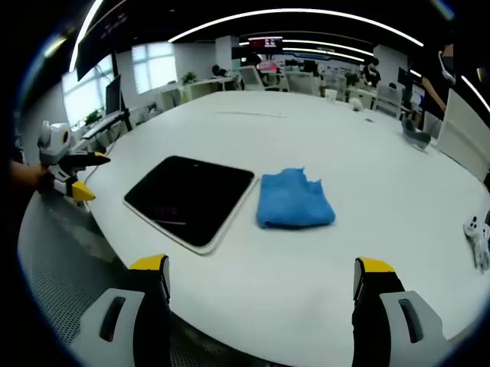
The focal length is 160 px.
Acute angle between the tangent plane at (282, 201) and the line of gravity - 77 degrees
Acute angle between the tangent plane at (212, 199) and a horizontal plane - 1 degree
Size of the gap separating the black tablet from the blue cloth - 1.7 cm
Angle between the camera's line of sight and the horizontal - 41 degrees
